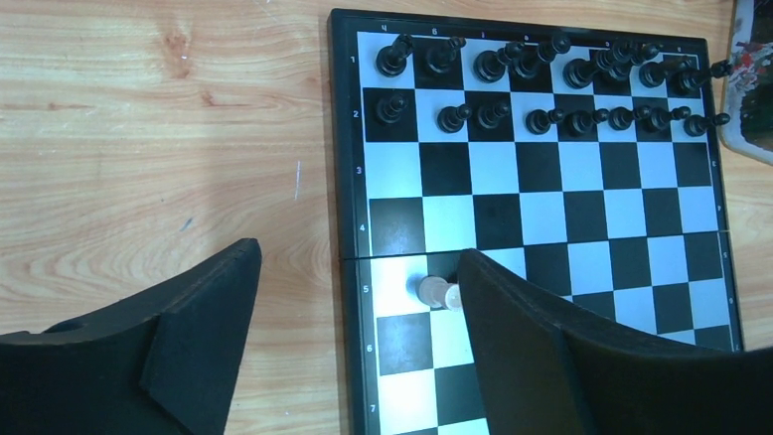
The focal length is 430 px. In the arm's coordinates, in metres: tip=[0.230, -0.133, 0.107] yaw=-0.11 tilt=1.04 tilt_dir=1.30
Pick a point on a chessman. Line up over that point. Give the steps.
Chessman: at (628, 55)
Where the gripper would land: (315, 257)
Gap right in the image ≈ 0.163 m
Gap up in the image ≈ 0.115 m
Image right, in the arm's axes = (cos(yaw), sin(yaw)) = (cos(-0.11), sin(-0.11)) = (0.994, -0.110)
Image up, in the arm's axes = (-sin(yaw), cos(yaw)) = (0.110, 0.994)
Move = gap right × image right + gap up × image up = 0.163 × (0.994, -0.110) + 0.115 × (0.110, 0.994) = (0.175, 0.096) m
New position = tip + move = (0.230, -0.133) + (0.175, 0.096) = (0.405, -0.037) m
Distance to move = √(0.175² + 0.096²) = 0.200 m
Lined up to begin with (within 0.02 m)? 0.200 ≥ 0.02, so no
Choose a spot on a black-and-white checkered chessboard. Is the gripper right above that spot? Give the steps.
Black-and-white checkered chessboard: at (592, 209)
Where the gripper would land: (315, 257)
Gap right in the image ≈ 0.173 m
Gap up in the image ≈ 0.033 m
Image right, in the arm's axes = (cos(yaw), sin(yaw)) = (cos(-0.11), sin(-0.11)) = (0.994, -0.110)
Image up, in the arm's axes = (-sin(yaw), cos(yaw)) = (0.110, 0.994)
Move = gap right × image right + gap up × image up = 0.173 × (0.994, -0.110) + 0.033 × (0.110, 0.994) = (0.176, 0.014) m
New position = tip + move = (0.230, -0.133) + (0.176, 0.014) = (0.406, -0.119) m
Distance to move = √(0.176² + 0.014²) = 0.177 m
Lined up (within 0.02 m)? 0.177 ≥ 0.02, so no
